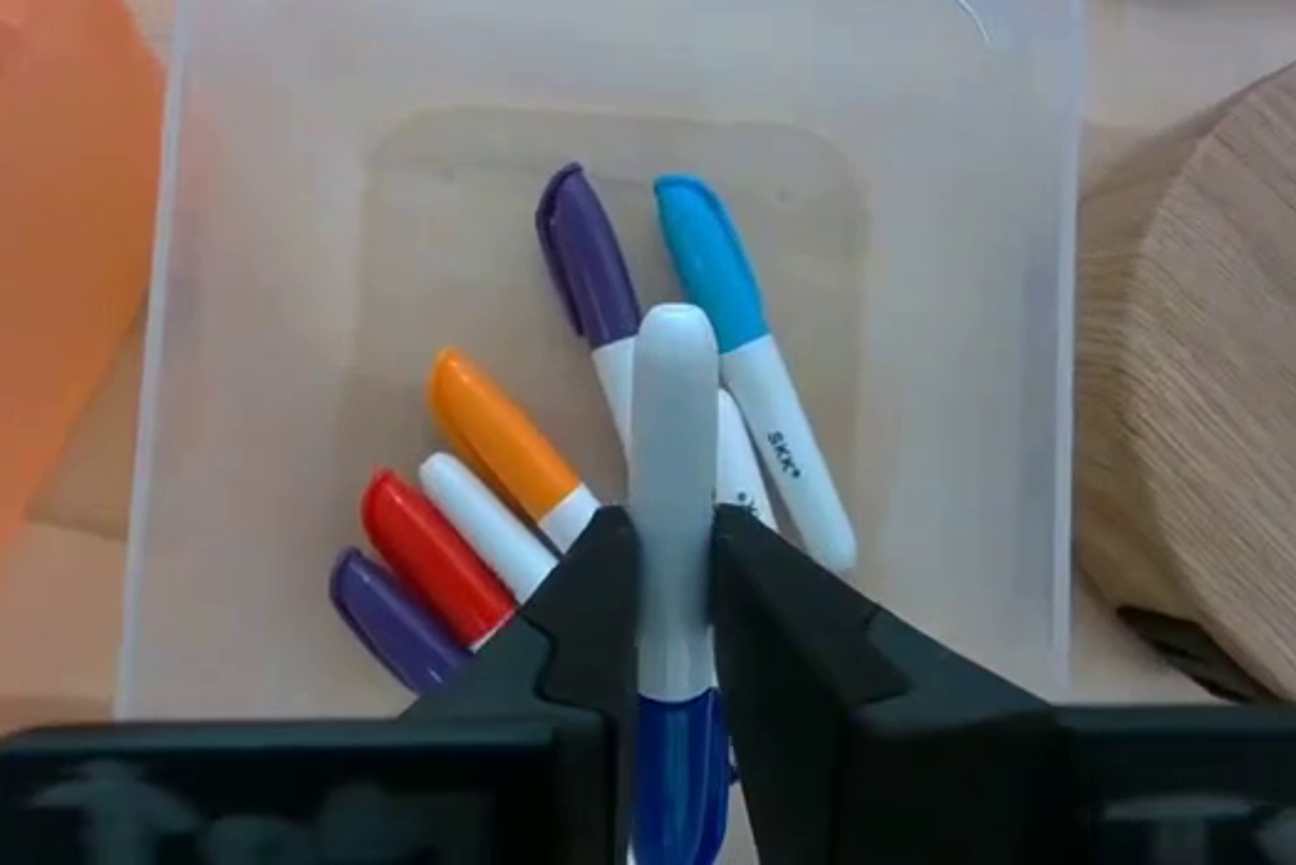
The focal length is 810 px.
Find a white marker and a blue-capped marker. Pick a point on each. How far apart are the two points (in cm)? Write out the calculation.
White marker: at (484, 521), depth ≈ 16.1 cm
Blue-capped marker: at (700, 231), depth ≈ 16.6 cm
Gap in the image plane ≈ 7.3 cm
Depth gap = 16.6 − 16.1 = 0.5 cm
Total distance = √(gap in the image plane² + depth gap²) = √(7.3² + 0.5²) = 7.3 cm
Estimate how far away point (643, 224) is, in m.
0.177
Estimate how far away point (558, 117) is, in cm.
17.8
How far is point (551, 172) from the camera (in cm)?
17.8
